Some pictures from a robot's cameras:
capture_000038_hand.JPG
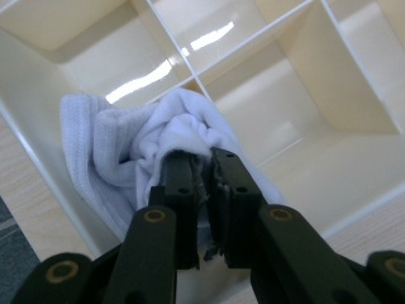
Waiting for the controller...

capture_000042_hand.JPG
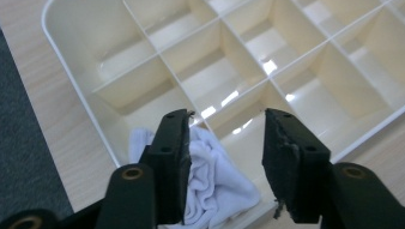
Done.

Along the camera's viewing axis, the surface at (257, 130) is 229 millimeters out.
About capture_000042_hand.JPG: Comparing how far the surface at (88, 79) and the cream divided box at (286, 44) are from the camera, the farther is the cream divided box at (286, 44).
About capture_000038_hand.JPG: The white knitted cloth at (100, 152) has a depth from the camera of 85 millimeters.
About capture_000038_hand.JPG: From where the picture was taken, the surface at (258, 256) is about 78 millimeters away.
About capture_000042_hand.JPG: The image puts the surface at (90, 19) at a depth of 216 millimeters.
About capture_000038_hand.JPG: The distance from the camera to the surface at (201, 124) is 99 millimeters.
